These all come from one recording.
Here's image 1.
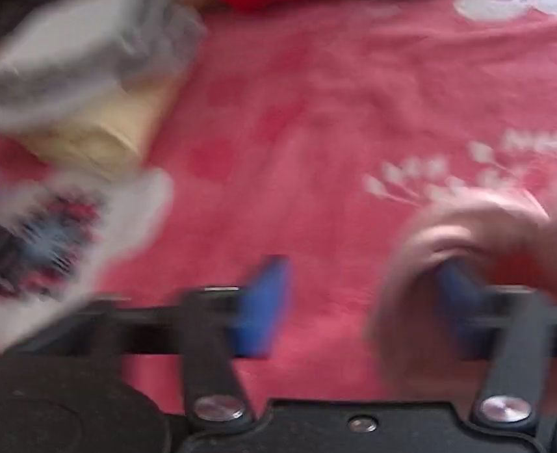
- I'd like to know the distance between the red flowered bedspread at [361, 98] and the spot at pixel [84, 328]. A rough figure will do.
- 33 centimetres
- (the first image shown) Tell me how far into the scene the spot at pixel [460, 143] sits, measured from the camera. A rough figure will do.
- 32 centimetres
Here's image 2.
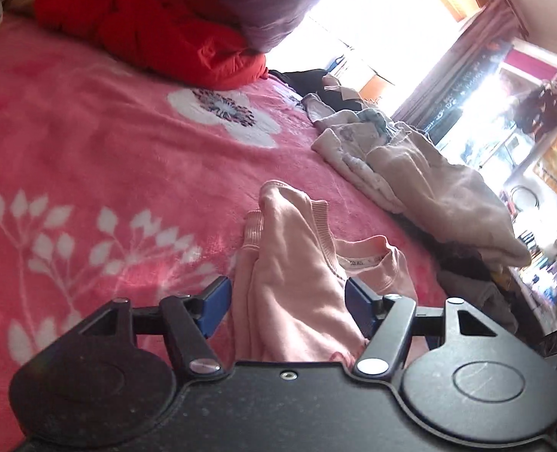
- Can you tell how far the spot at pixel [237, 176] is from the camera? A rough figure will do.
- 29 centimetres
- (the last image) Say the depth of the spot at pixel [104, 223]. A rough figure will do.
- 16 centimetres
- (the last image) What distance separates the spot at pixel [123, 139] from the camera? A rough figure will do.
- 21 centimetres
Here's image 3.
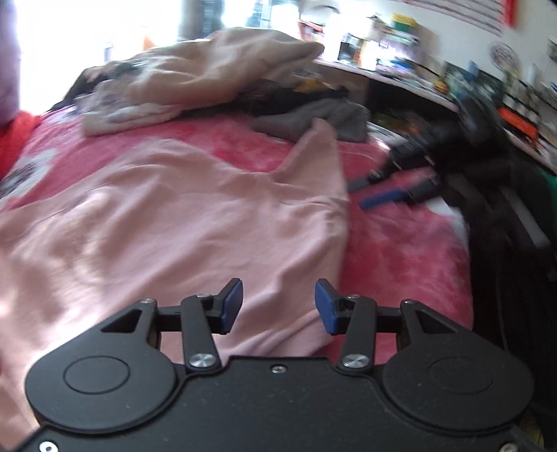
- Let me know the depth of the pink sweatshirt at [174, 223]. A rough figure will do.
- 25 centimetres
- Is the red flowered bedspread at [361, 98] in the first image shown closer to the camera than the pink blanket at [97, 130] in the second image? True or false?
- false
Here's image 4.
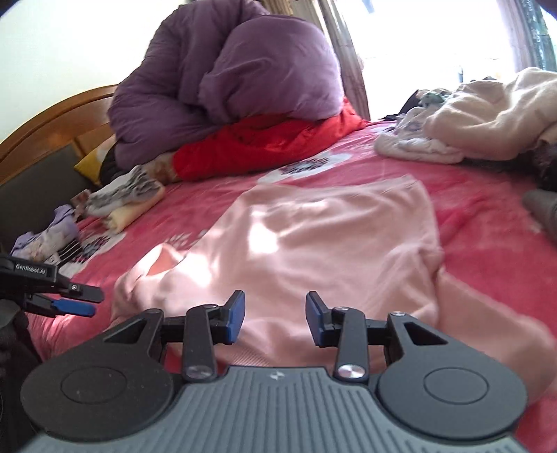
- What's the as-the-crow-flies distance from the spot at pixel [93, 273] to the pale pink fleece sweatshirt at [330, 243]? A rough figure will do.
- 44 centimetres
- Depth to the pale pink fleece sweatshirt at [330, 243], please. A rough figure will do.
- 30 centimetres
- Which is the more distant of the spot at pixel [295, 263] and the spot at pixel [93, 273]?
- the spot at pixel [93, 273]
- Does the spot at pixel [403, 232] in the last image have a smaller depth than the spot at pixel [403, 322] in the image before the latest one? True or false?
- false
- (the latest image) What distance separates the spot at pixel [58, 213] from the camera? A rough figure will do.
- 56 centimetres
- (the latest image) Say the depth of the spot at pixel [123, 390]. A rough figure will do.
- 4 centimetres
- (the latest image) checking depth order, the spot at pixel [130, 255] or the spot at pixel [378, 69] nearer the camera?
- the spot at pixel [130, 255]
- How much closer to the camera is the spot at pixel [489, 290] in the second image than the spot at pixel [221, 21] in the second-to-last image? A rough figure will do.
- 118 centimetres
